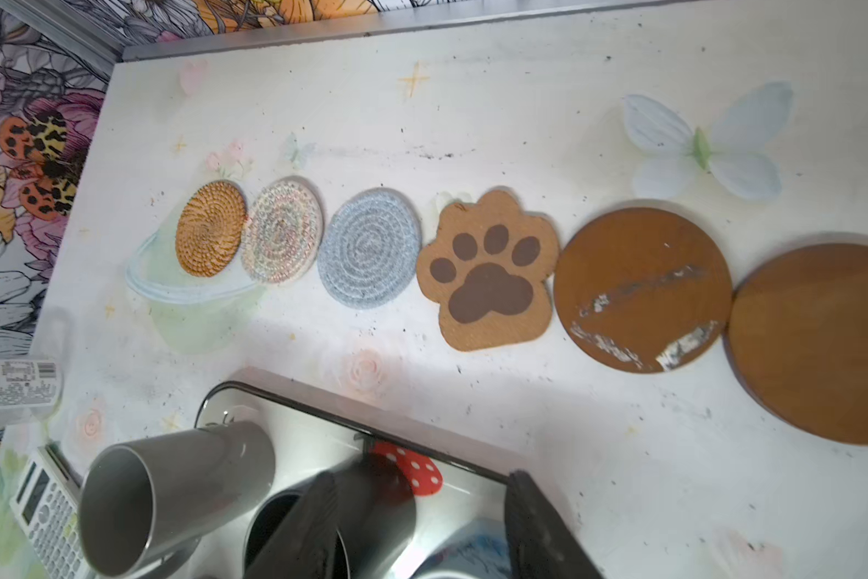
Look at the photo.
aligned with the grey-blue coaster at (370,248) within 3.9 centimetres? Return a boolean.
False

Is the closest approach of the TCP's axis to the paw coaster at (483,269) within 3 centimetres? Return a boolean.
False

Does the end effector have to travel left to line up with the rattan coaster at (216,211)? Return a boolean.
True

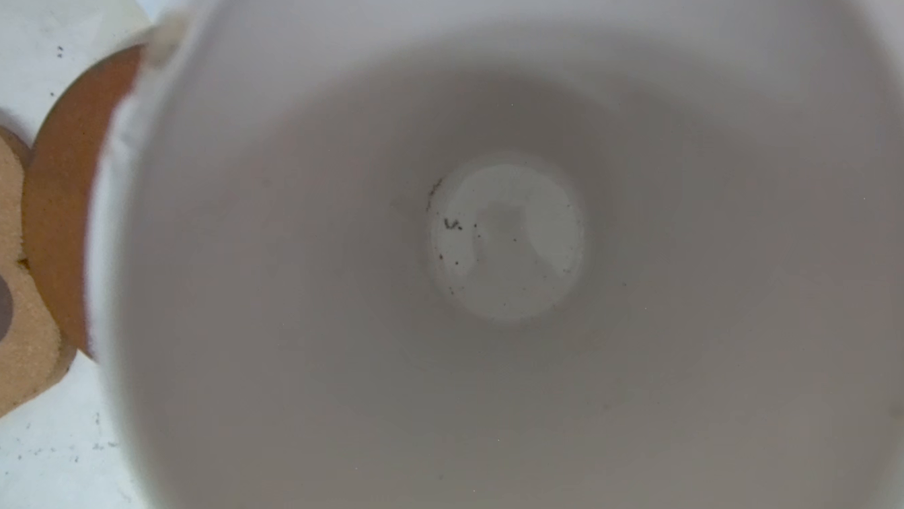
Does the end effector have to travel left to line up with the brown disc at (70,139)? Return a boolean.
True

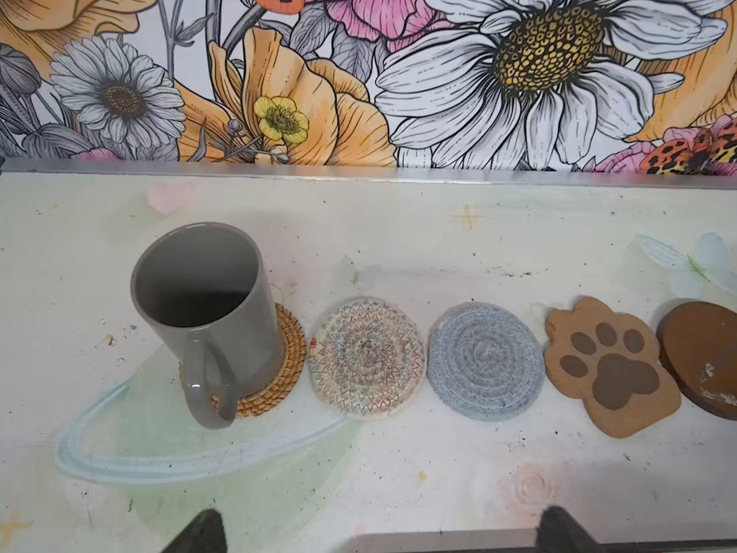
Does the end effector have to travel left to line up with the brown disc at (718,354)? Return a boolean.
False

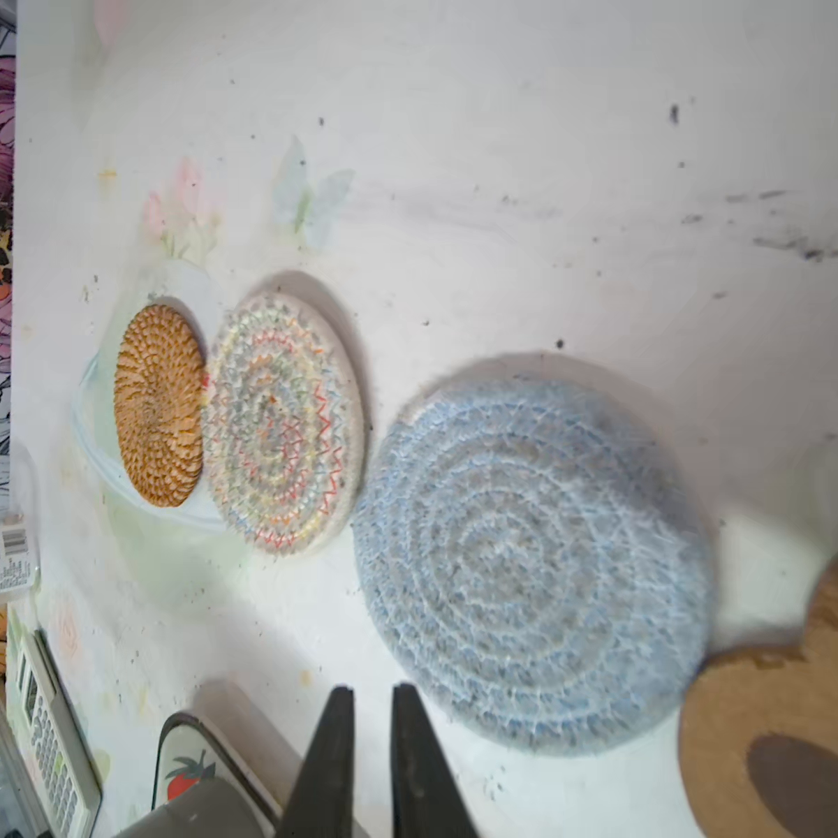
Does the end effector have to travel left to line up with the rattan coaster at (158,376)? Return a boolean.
True

